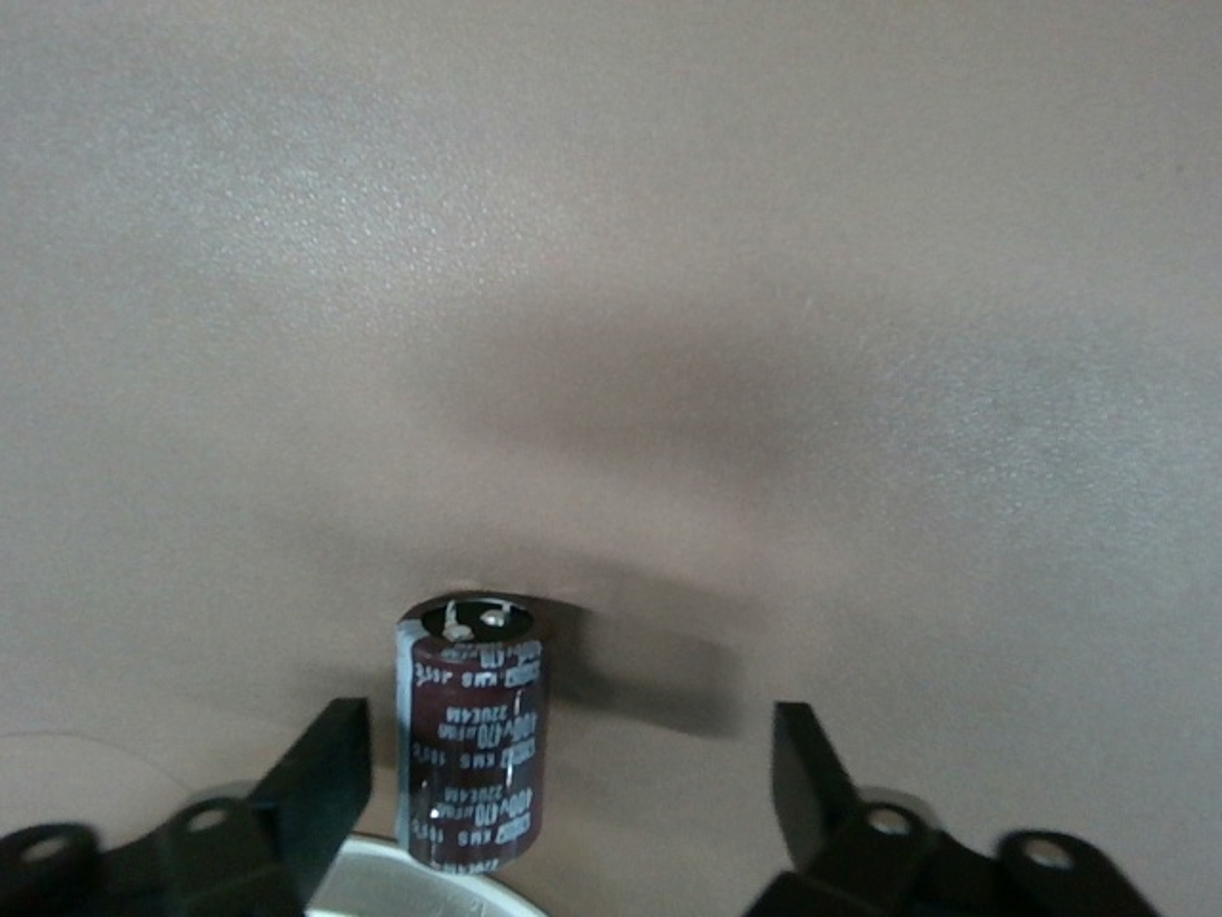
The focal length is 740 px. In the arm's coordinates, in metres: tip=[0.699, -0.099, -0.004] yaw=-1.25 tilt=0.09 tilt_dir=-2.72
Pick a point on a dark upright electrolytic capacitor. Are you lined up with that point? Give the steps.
Dark upright electrolytic capacitor: at (474, 734)
Going straight down, the gripper lands at: (570, 744)
Error right in the picture: about -0.016 m
Error up in the picture: about 0.019 m
Picture right, in the arm's axes = (cos(yaw), sin(yaw)) = (cos(-1.25), sin(-1.25)) = (0.315, -0.949)
Picture up, in the arm's axes = (-sin(yaw), cos(yaw)) = (0.949, 0.315)
Move = error right * picture right + error up * picture up = -0.016 * (0.315, -0.949) + 0.019 * (0.949, 0.315) = (0.013, 0.021) m
New position = tip + move = (0.699, -0.099) + (0.013, 0.021) = (0.712, -0.078) m
Length of the move = sqrt(0.013^2 + 0.021^2) = 0.025 m
Lined up (within 0.02 m)? 0.025 >= 0.02, so no
